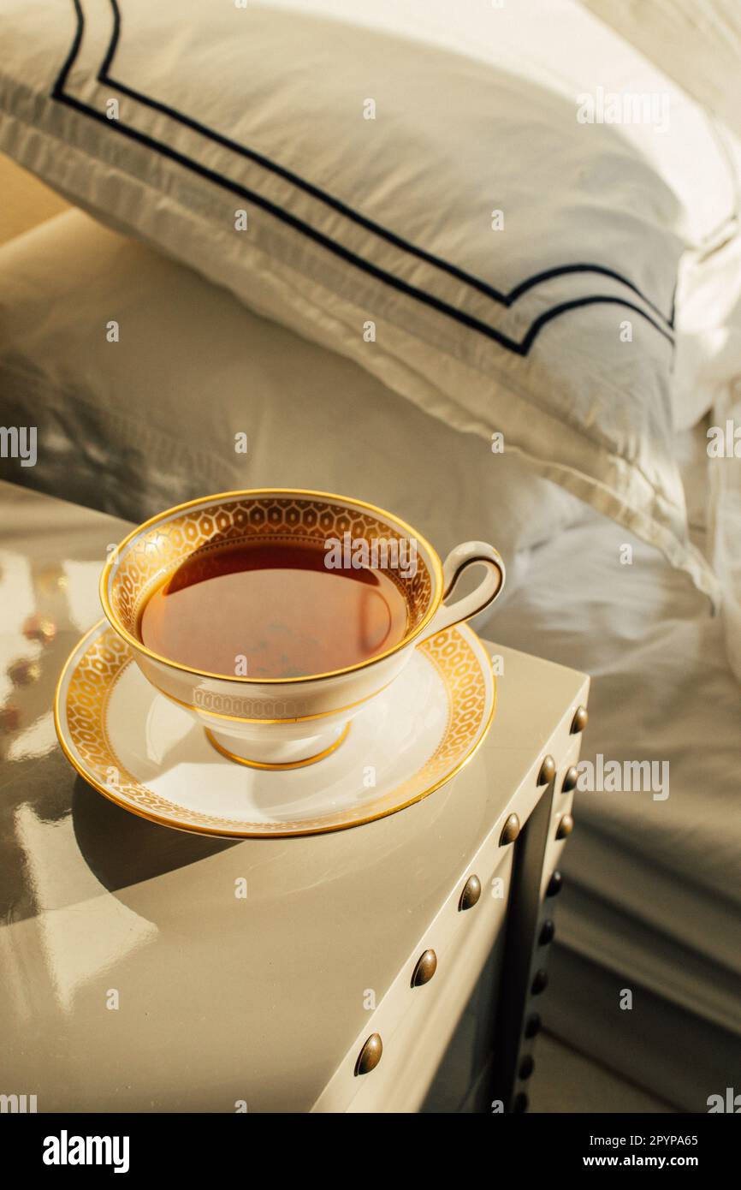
Q1. Which is at a greater distance from the camera, the spot at pixel <592, 380> or the saucer near <258, 799>?
A1. The spot at pixel <592, 380>.

Q2. Distance of the cup foot from the lens?
A2. 44.6 centimetres.

Q3. Give me the range from the camera to the cup handle.
A3. 45.2 centimetres.

